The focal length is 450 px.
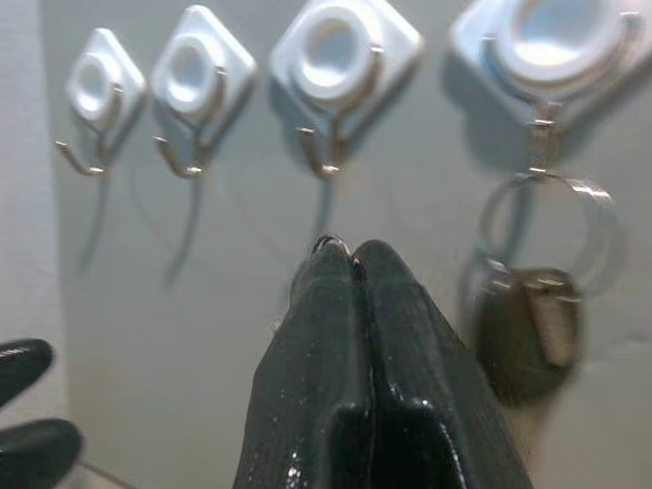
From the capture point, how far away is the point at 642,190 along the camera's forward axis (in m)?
0.108

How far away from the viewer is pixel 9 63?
0.228 meters

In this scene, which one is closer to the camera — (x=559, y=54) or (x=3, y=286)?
(x=559, y=54)

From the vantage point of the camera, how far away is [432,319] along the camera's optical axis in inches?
2.67

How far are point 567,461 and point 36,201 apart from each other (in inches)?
10.07

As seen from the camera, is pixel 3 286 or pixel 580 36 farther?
pixel 3 286

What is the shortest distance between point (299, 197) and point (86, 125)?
0.127 m

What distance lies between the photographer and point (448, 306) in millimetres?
136

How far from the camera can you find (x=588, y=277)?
0.380ft

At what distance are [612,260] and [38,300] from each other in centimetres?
26.6

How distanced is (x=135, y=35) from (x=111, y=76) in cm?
2.1

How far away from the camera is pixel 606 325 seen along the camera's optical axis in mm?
115

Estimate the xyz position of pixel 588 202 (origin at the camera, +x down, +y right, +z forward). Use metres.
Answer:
(-0.011, 0.067, 0.113)

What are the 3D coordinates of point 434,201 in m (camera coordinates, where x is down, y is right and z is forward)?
(-0.013, 0.033, 0.135)

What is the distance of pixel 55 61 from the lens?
0.718ft

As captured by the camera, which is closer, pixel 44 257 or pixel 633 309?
pixel 633 309

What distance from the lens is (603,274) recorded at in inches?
4.50

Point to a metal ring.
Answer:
(601, 224)
